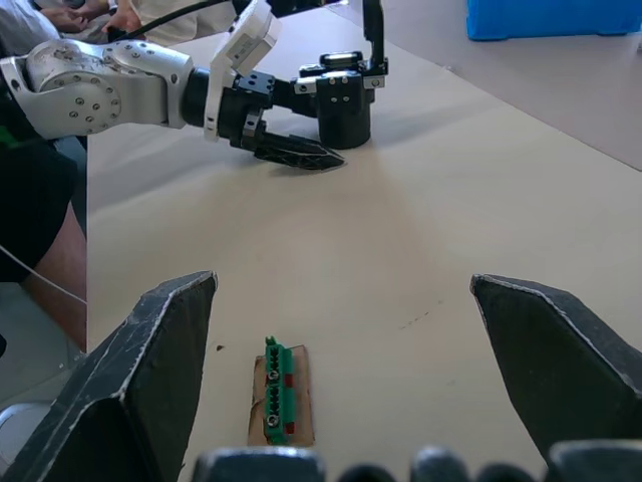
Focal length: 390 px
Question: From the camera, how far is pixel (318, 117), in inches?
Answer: Roughly 13.2 inches.

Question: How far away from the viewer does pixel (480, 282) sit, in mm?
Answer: It's 97 millimetres away.

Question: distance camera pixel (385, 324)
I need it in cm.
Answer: Close to 20.7 centimetres.

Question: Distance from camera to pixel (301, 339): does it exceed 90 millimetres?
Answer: Yes

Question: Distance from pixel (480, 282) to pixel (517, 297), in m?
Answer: Estimated: 0.015 metres.

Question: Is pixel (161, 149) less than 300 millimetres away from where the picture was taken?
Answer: No

